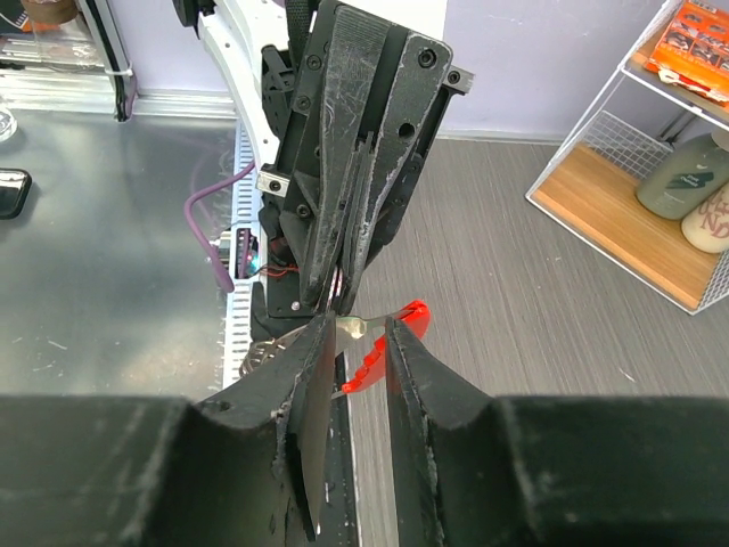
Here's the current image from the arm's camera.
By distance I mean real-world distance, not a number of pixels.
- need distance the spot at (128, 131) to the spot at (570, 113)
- ~77.1 cm
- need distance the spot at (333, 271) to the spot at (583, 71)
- ~79.1 cm
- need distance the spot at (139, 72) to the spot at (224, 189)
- ~24.1 cm
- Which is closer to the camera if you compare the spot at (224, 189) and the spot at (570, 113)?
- the spot at (224, 189)
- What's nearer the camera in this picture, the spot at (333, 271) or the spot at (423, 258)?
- the spot at (333, 271)
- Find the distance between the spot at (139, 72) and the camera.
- ~67.3 cm
